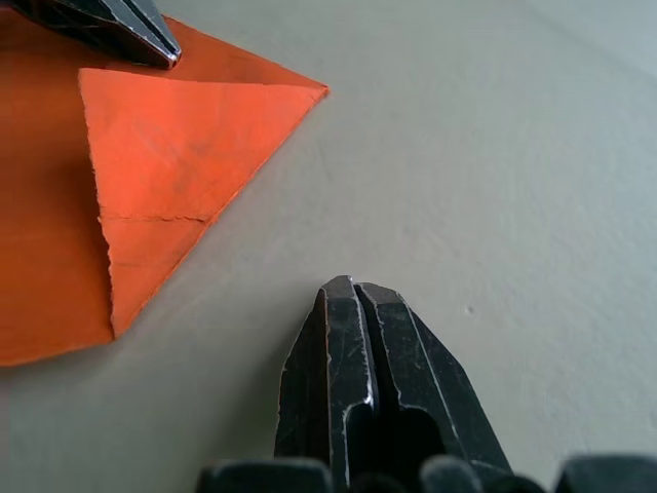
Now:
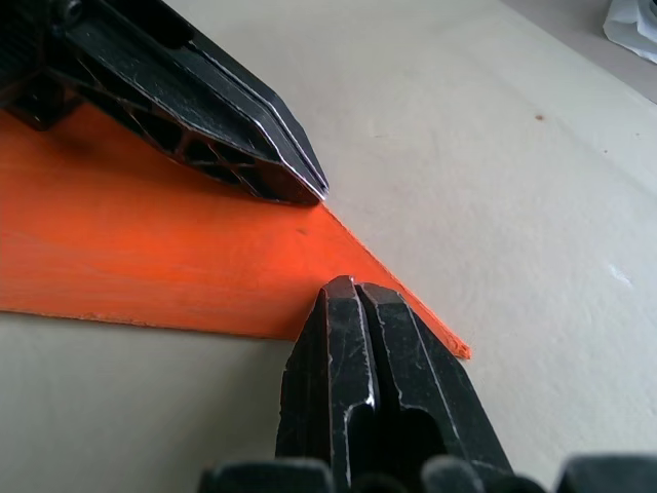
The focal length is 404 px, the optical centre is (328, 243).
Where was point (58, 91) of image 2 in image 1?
out of view
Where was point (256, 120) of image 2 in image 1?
out of view
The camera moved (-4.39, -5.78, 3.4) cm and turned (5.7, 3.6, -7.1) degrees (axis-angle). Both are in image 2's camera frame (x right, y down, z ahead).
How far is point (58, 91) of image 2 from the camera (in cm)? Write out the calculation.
Match in image 1: out of view, so can't triangulate
Depth ≈ 11.2 cm
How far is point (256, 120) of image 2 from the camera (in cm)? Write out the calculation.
Match in image 1: out of view, so can't triangulate
Depth ≈ 10.0 cm
